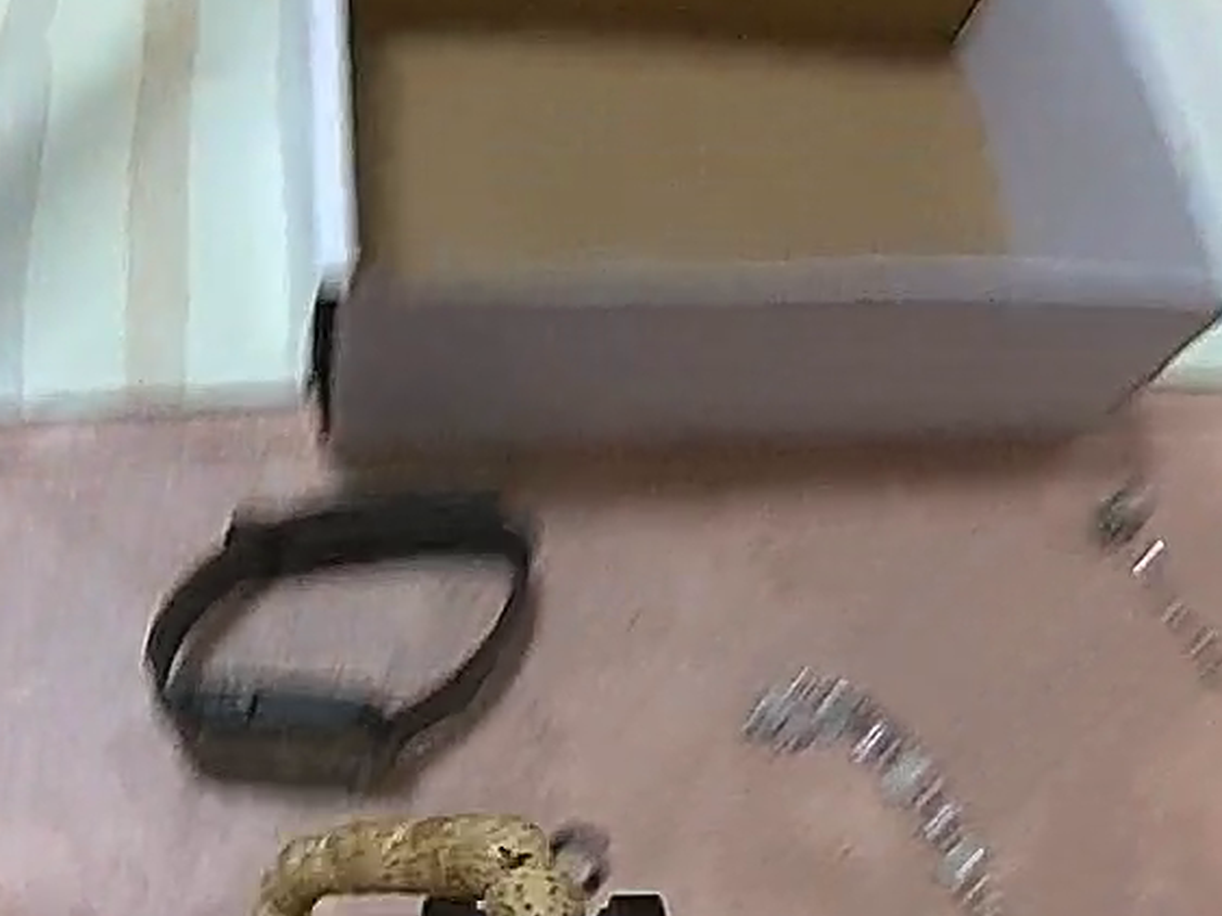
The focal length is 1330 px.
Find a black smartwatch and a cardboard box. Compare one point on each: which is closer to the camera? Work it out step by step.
Black smartwatch: at (250, 723), depth ≈ 23.9 cm
Cardboard box: at (684, 135), depth ≈ 30.8 cm
Depths: 23.9 < 30.8
Answer: black smartwatch
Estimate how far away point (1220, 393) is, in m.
0.316
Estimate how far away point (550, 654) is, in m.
0.265
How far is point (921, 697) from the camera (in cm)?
27.5
